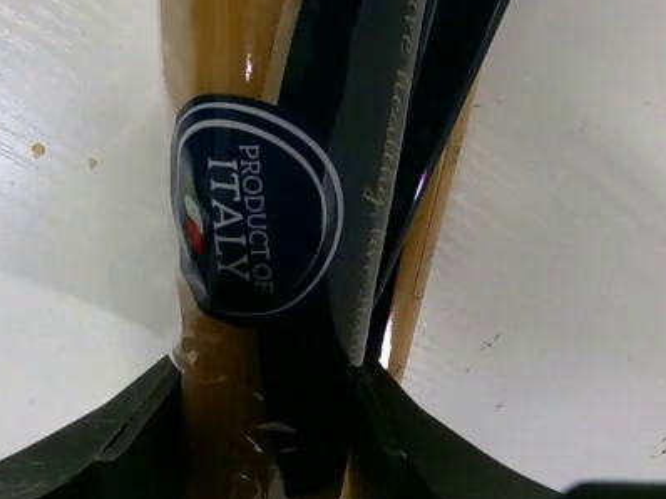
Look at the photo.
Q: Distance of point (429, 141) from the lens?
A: 4.9 inches.
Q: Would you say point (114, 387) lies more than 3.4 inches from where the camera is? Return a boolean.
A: True
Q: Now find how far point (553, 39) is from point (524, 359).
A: 3.1 inches.
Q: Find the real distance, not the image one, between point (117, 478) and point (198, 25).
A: 2.4 inches.
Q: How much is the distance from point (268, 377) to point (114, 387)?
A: 2.6 inches.
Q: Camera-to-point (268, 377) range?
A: 4.2 inches.
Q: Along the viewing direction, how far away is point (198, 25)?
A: 3.6 inches.
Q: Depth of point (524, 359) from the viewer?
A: 6.6 inches.
